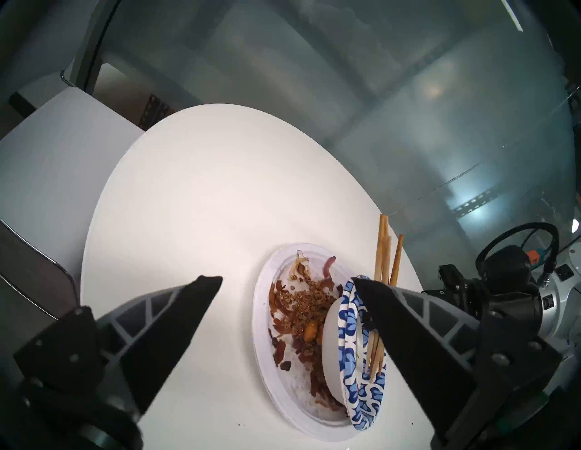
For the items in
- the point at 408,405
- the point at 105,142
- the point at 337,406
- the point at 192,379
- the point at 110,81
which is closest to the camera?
the point at 192,379

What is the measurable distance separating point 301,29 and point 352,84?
240 millimetres

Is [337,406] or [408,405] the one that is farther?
[408,405]

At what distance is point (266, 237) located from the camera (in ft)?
1.04

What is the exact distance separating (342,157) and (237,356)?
2.770 ft

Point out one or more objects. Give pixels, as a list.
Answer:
- patterned plate (358, 361)

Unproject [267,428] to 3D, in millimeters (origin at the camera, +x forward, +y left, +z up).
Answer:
(182, 21, -197)

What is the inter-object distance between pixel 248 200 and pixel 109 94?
981 millimetres

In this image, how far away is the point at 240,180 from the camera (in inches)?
13.47

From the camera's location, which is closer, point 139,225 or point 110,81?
point 139,225

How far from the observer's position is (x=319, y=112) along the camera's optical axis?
0.78m

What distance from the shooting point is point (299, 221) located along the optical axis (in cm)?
40.1

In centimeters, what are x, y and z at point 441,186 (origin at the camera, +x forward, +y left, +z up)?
(90.3, -66.8, 16.3)

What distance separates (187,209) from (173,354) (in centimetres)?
19.8

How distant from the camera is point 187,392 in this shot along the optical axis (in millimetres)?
157

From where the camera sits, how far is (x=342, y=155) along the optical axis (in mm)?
890

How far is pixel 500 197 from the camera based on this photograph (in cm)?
88.5

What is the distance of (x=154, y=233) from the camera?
20.8 centimetres
